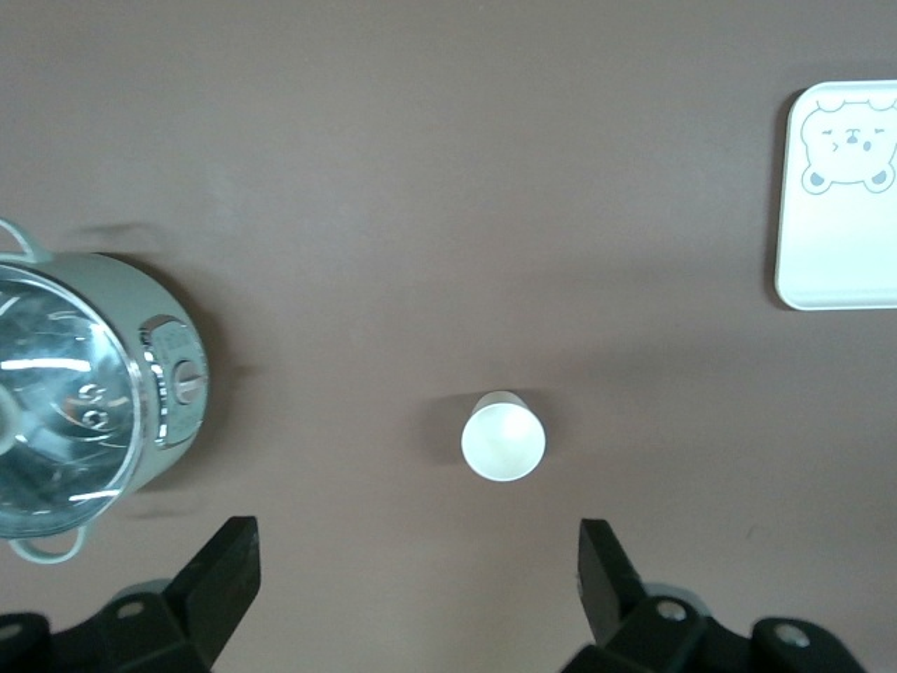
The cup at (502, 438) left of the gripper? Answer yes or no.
no
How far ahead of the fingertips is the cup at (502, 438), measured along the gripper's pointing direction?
The approach depth from the fingertips to the cup at (502, 438) is about 34.2 cm.
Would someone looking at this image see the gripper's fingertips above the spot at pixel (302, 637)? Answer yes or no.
Yes.
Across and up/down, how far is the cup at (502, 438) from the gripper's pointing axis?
The alignment correction needed for the cup at (502, 438) in the gripper's own frame is 5.6 cm to the right and 5.7 cm down.
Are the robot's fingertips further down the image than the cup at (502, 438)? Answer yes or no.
Yes.
